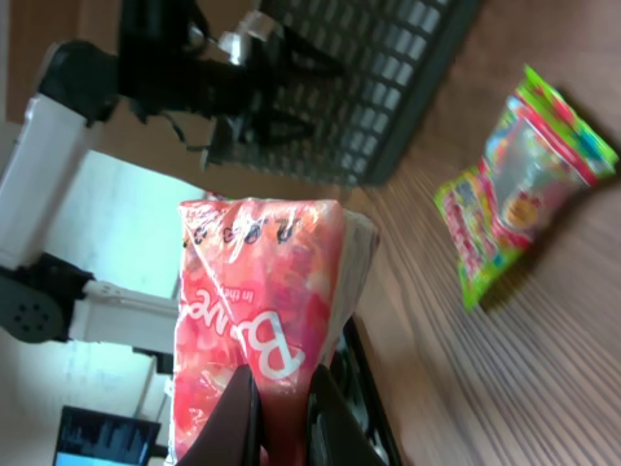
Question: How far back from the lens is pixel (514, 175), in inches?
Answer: About 13.8 in

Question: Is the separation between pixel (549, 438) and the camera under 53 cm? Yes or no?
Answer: Yes

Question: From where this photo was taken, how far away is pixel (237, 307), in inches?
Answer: About 4.0 in

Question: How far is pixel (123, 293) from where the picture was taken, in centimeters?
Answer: About 47.4 cm

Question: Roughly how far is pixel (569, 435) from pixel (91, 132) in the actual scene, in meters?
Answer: About 0.469 m

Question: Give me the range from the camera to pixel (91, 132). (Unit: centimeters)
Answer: About 40.6 cm

